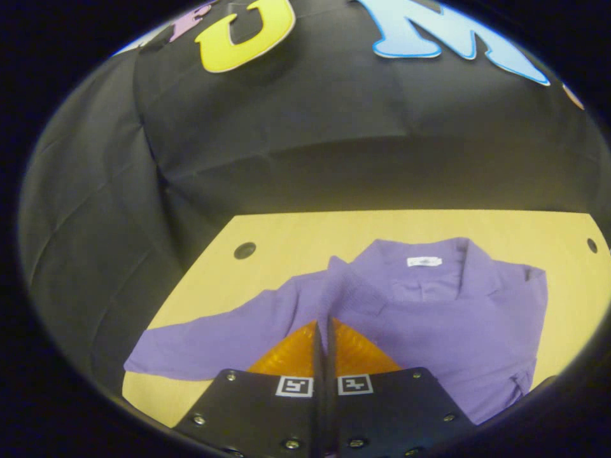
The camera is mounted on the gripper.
i need the depth for the spot at pixel (417, 188)
Round it.
Answer: 36 cm
How far do you reckon the spot at pixel (368, 313) is from the spot at pixel (333, 160)? Round it.
Answer: 32 cm
Say the depth of the spot at pixel (277, 159). Round it.
Answer: 43 cm
please estimate depth for the spot at pixel (353, 95)
Round it.
Answer: 27 cm
quick q: the spot at pixel (368, 313) farther from cam than the spot at pixel (347, 234)? Return a boolean.
Answer: False
So how far away from us is the spot at pixel (333, 160) in this picture? Round it.
Answer: 39 cm
